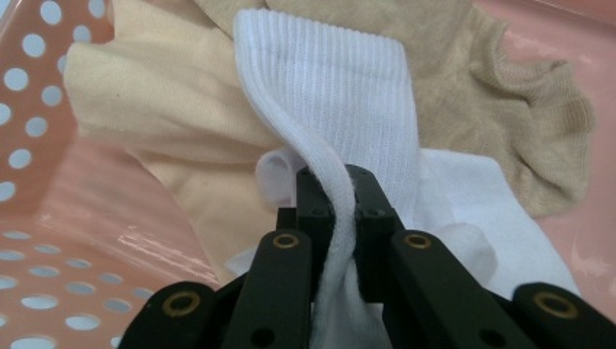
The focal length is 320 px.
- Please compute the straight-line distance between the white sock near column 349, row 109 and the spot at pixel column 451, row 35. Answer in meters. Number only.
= 0.078
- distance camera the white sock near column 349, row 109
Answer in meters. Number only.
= 0.104
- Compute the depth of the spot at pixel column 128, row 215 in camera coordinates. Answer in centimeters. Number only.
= 14.8
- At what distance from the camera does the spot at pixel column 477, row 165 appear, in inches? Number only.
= 4.8
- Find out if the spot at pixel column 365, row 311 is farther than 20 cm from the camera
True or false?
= False.
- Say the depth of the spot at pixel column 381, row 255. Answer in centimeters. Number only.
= 7.8
